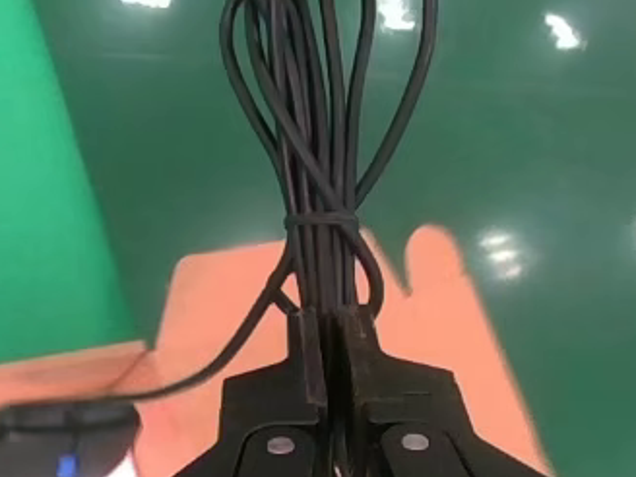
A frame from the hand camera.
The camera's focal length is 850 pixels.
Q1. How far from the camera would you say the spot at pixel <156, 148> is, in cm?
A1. 55.9 cm

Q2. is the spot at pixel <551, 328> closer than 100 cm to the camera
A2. yes

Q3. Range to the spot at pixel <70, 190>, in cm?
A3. 50.5 cm

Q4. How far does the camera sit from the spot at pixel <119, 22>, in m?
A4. 0.601 m

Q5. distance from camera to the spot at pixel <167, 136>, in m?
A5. 0.570 m

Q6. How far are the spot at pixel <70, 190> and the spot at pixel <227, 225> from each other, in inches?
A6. 4.1 in

